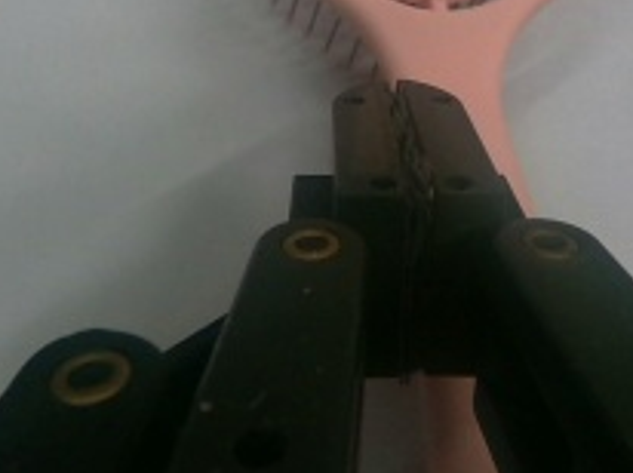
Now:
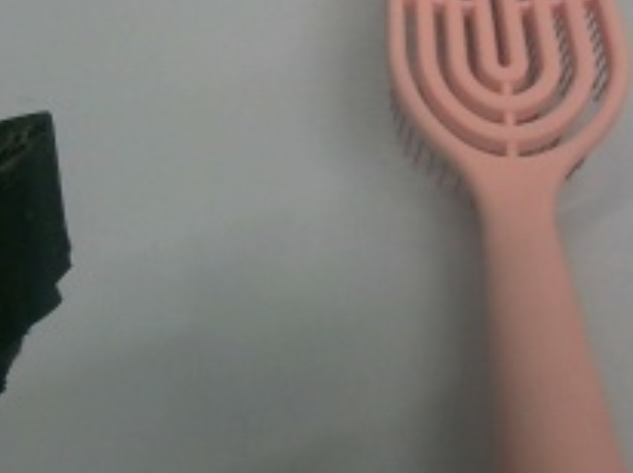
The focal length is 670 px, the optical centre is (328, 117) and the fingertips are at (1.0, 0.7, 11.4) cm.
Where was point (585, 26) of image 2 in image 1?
out of view
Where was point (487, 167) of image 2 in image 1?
[401, 22]
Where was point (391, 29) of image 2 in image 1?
out of view
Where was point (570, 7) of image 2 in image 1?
out of view
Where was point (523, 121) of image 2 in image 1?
out of view
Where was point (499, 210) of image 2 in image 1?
[420, 82]
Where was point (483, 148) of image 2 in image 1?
out of view
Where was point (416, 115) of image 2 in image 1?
out of view
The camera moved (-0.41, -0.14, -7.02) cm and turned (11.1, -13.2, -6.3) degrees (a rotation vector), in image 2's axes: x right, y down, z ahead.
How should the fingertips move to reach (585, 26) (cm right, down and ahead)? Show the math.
Same point in image 1: out of view, so can't triangulate
Estimated depth ≈ 20.5 cm
Right of the camera = (x - centre x) * depth / focal length = (585 - 328) * 20.5 / 670 = 7.9 cm
Down from the camera = (y - centre y) * depth / focal length = (26 - 117) * 20.5 / 670 = -2.8 cm
Offset = (right, down, depth) - fingertips = (7.9, -2.8, 20.5) - (1.0, 0.7, 11.4) = (6.9, -3.5, 9.1) cm
Between the fingers? no
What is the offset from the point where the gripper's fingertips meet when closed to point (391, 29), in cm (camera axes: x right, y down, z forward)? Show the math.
Same point in image 1: out of view, so can't triangulate
Estimated depth ≈ 20.5 cm
Right of the camera = (x - centre x) * depth / focal length = (391 - 328) * 20.5 / 670 = 1.9 cm
Down from the camera = (y - centre y) * depth / focal length = (29 - 117) * 20.5 / 670 = -2.7 cm
Offset = (right, down, depth) - fingertips = (1.9, -2.7, 20.5) - (1.0, 0.7, 11.4) = (0.9, -3.4, 9.1) cm
Between the fingers? no
